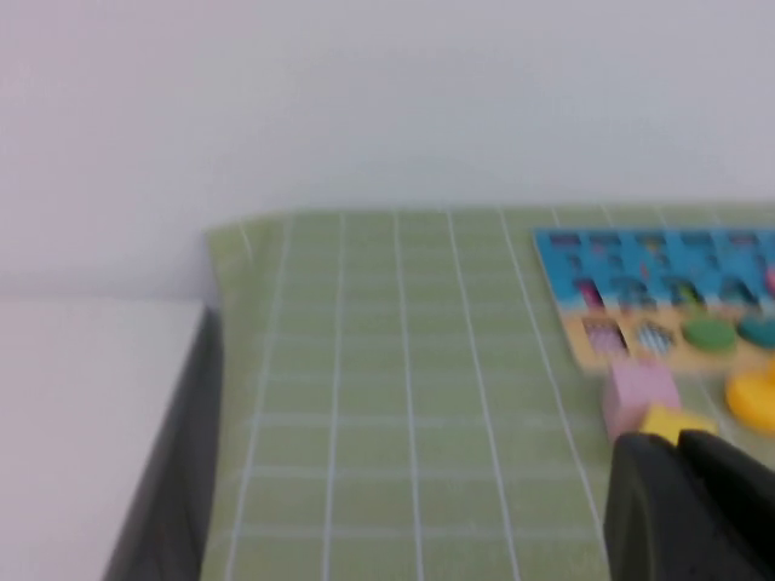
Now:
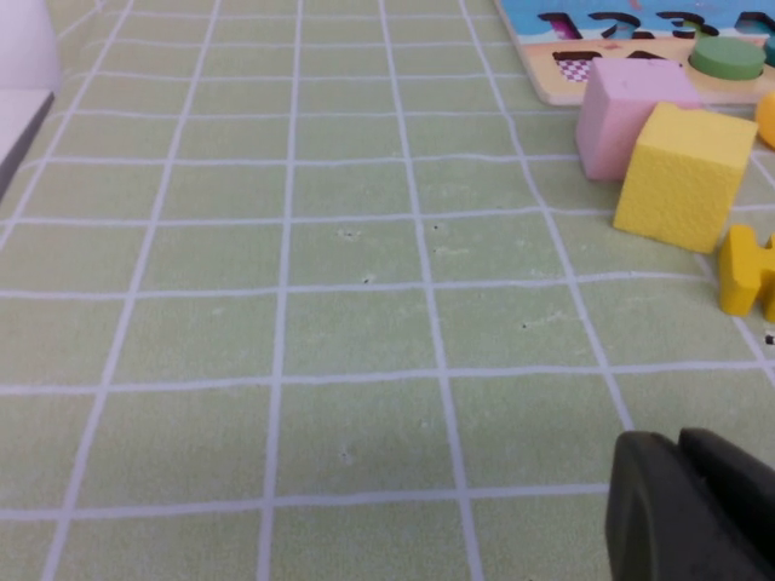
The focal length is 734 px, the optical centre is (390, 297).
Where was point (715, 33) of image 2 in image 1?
[702, 301]
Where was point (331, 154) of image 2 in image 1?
[436, 416]
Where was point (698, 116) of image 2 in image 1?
[678, 420]
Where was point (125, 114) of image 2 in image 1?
[297, 380]
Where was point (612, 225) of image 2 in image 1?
hidden
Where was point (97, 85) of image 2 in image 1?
[274, 352]
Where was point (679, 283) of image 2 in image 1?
hidden
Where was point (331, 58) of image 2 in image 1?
[427, 322]
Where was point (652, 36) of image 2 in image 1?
[656, 306]
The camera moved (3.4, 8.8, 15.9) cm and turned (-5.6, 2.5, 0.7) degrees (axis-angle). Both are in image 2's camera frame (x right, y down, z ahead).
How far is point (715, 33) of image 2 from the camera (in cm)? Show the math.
In image 1: (702, 301)
Lens distortion: small
With the camera's turn undone = (702, 301) rotated by (5.6, -2.5, -0.7) degrees = (666, 226)
Disparity in y = 226 − 33 = 193 px
Pixels from centre = 226 − 297 = -71 px
Depth = (focal length × move down − pixels from centre × move ahead) / disparity = (734 × 8.8 − (-71) × 15.9) / 193 = (6459.2 − (-1128.9)) / 193 = 7588.1 / 193 = 39.3 cm
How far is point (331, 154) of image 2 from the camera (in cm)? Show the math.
In image 1: (436, 416)
Lens distortion: small
With the camera's turn undone = (436, 416) rotated by (5.6, -2.5, -0.7) degrees = (405, 343)
Disparity in y = 343 − 154 = 189 px
Pixels from centre = 343 − 297 = 46 px
Depth = (focal length × move down − pixels from centre × move ahead) / disparity = (734 × 8.8 − 46 × 15.9) / 189 = (6459.2 − 731.4) / 189 = 5727.8 / 189 = 30.3 cm
